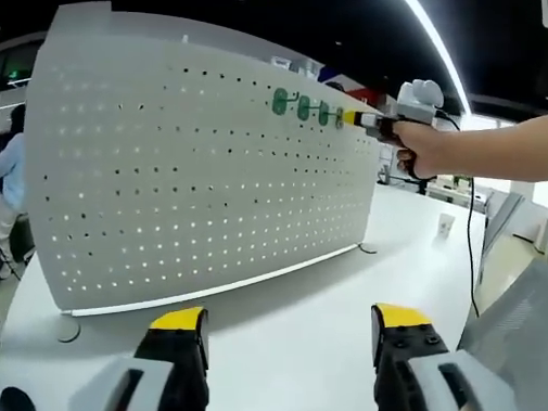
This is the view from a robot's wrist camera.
Between point x=278, y=275 and the white perforated mounting plate at x=177, y=177, the one that lies farther from the camera is point x=278, y=275.
The depth of point x=406, y=225 is 849mm.
Of the white table at x=295, y=295 and point x=320, y=223, the one in front from the camera's view is the white table at x=295, y=295.
The depth of point x=166, y=193 is 275mm.
